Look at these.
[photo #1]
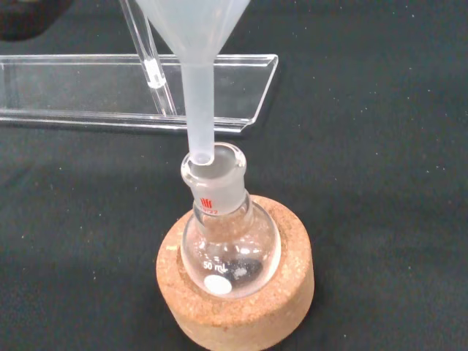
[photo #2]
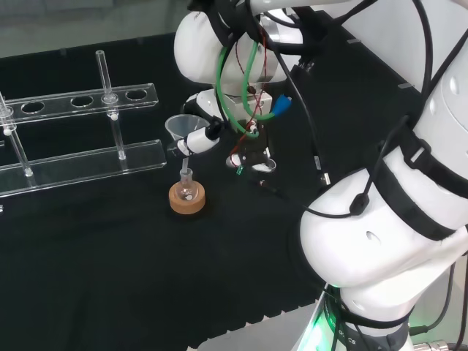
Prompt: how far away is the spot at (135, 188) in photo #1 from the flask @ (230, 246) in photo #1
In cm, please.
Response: 13.4 cm.

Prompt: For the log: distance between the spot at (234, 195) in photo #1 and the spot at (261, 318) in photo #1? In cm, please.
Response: 5.7 cm.

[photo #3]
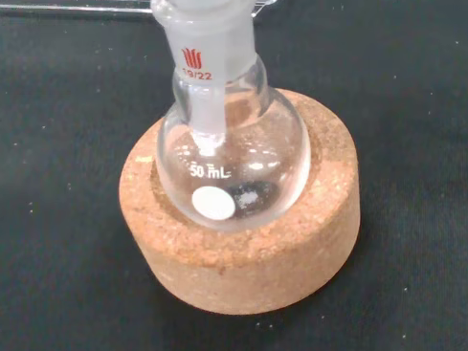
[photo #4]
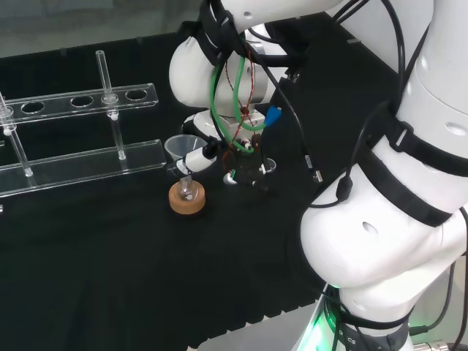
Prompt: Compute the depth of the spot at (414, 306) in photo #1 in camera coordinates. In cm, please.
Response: 22.0 cm.

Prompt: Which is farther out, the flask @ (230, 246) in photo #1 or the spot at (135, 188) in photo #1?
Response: The spot at (135, 188) in photo #1.

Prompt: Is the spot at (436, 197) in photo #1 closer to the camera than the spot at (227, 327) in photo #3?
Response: No.

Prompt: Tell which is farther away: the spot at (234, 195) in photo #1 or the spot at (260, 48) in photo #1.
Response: The spot at (260, 48) in photo #1.

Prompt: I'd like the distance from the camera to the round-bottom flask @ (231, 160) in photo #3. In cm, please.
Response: 16.5 cm.

